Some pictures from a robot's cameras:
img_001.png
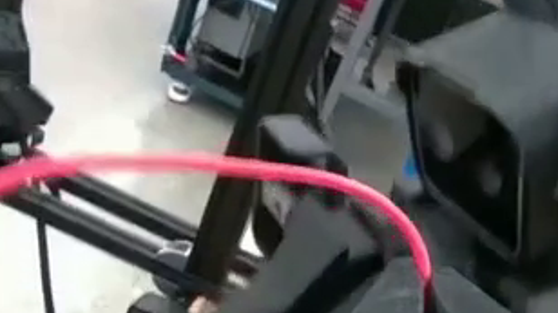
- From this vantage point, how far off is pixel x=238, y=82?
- around 2.61 meters
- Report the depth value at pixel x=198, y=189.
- around 2.10 meters
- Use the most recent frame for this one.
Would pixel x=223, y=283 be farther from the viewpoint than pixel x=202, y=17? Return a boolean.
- false
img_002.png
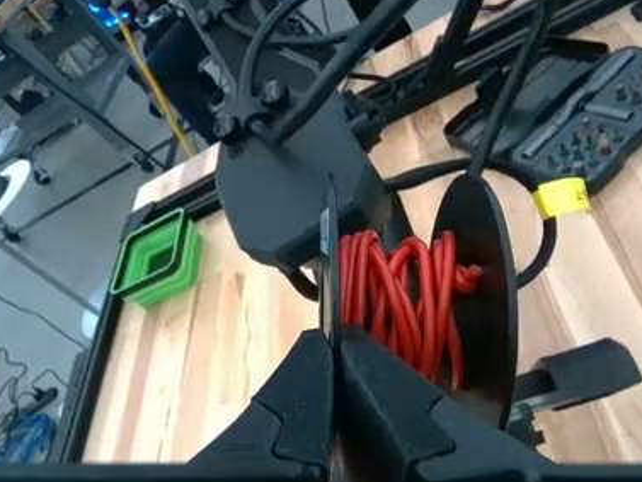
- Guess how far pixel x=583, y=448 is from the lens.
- around 0.37 meters
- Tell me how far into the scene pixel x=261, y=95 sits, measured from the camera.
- around 0.24 meters
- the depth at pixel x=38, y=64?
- around 2.70 meters
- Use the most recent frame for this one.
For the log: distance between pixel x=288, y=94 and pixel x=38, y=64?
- around 2.95 meters
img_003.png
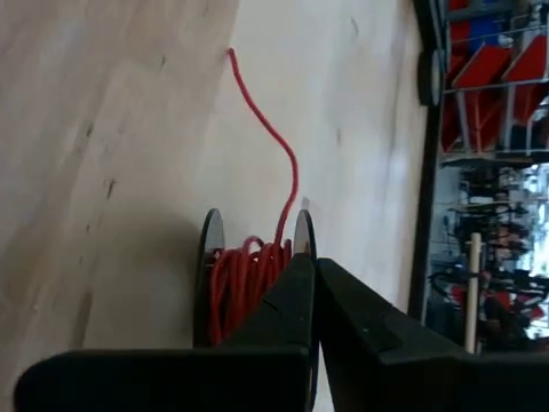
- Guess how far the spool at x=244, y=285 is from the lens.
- around 0.12 meters
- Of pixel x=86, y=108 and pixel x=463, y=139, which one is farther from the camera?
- pixel x=463, y=139
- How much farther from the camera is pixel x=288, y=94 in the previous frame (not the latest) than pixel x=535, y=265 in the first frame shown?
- 0.10 meters
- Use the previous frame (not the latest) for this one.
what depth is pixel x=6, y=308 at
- around 3.03 meters
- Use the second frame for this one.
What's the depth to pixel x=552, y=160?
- around 0.52 meters
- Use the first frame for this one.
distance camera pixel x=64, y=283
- around 1.55 meters
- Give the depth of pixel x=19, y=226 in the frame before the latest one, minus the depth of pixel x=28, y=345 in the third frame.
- 3.68 meters
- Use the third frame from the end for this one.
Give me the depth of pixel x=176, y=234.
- around 0.62 meters
